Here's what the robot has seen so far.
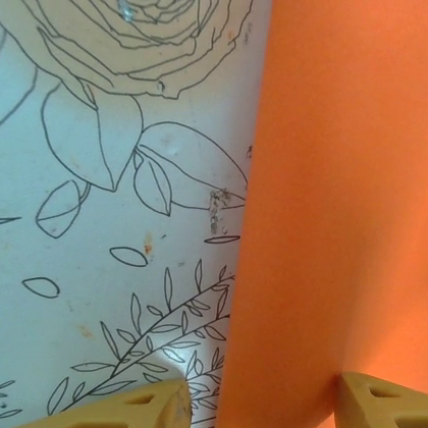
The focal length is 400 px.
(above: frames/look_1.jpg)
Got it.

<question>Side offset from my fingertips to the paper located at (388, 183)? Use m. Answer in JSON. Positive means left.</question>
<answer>{"left_m": -0.030}</answer>
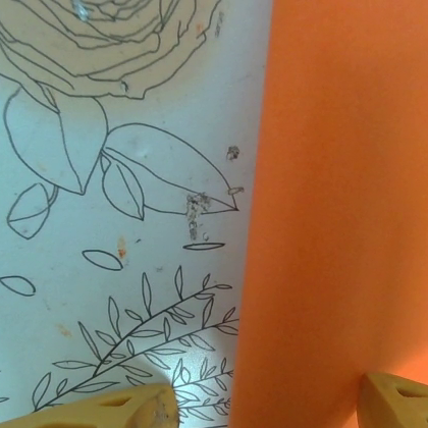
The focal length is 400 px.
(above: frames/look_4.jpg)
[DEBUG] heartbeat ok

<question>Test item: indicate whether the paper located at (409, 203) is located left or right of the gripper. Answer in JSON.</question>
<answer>{"estimate": "right"}</answer>
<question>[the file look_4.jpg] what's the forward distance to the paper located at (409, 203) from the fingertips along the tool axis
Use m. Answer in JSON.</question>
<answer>{"estimate_m": 0.007}</answer>
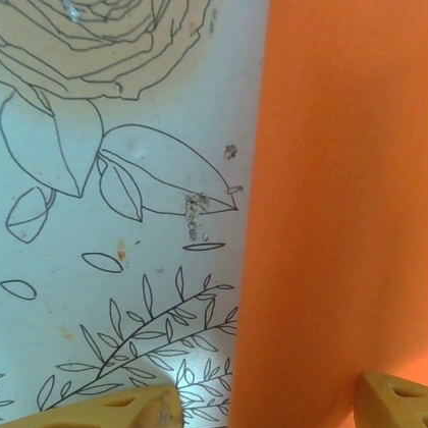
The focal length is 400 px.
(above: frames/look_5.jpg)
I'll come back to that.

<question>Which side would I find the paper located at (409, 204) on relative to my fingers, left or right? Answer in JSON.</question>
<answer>{"estimate": "right"}</answer>
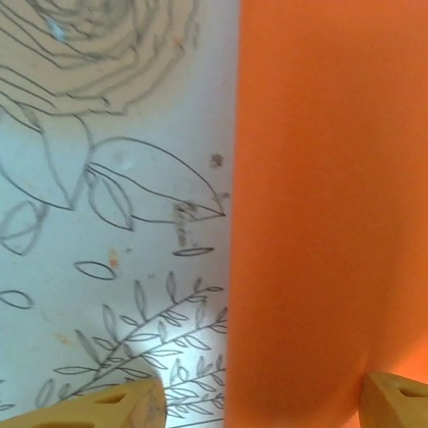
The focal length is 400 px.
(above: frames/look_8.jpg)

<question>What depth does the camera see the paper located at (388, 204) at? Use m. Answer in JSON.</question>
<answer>{"estimate_m": 0.084}</answer>
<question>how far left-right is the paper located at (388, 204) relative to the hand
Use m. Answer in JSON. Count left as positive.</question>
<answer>{"left_m": -0.027}</answer>
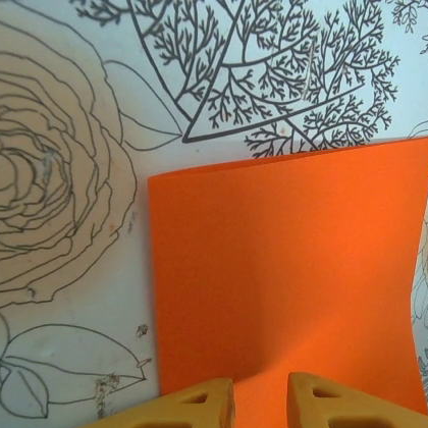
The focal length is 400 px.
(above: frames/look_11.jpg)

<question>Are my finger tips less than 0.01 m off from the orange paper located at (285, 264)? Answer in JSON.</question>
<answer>{"estimate": false}</answer>
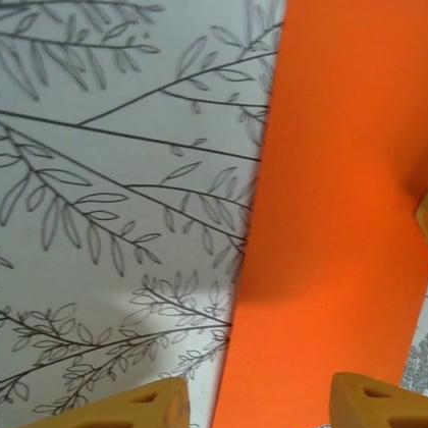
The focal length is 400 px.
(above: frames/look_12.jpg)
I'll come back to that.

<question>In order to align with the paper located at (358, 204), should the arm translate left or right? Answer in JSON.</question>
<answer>{"estimate": "right"}</answer>
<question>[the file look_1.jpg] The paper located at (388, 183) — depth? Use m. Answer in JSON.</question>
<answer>{"estimate_m": 0.092}</answer>
